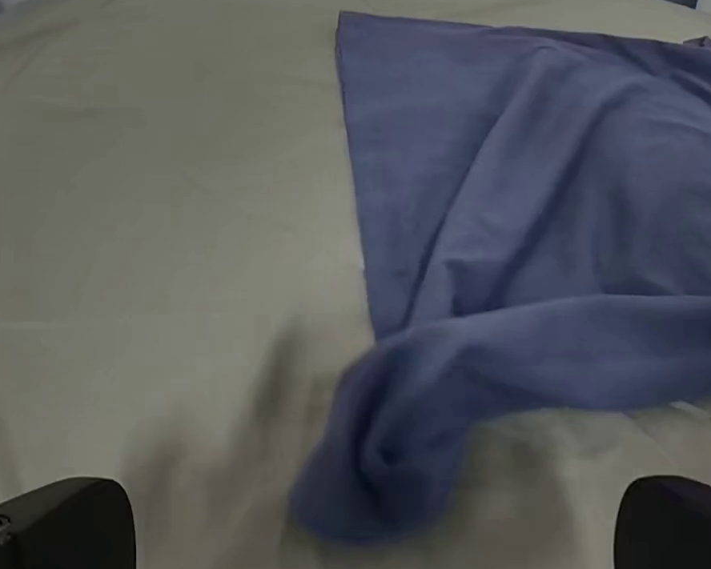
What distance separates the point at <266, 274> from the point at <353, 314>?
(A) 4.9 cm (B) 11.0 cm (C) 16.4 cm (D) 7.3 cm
(A)

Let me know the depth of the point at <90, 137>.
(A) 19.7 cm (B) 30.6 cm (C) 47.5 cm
(B)

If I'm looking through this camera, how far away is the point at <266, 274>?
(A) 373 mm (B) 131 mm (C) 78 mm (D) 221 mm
(D)

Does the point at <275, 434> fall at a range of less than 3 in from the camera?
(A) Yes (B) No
(B)

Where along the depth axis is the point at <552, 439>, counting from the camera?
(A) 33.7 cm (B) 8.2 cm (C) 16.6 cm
(C)

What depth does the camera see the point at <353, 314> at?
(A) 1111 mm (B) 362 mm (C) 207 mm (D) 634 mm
(C)

